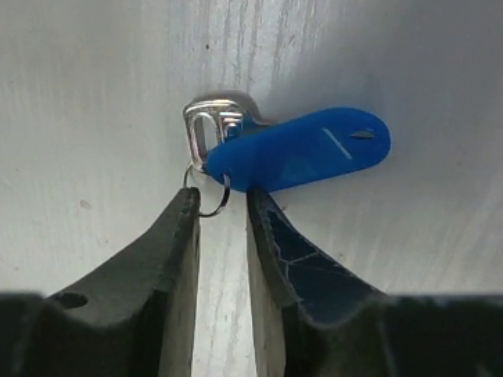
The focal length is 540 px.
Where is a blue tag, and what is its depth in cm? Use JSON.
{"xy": [323, 144], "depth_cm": 13.0}
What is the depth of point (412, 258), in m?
0.14
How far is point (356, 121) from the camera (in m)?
0.13
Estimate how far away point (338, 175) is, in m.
0.13
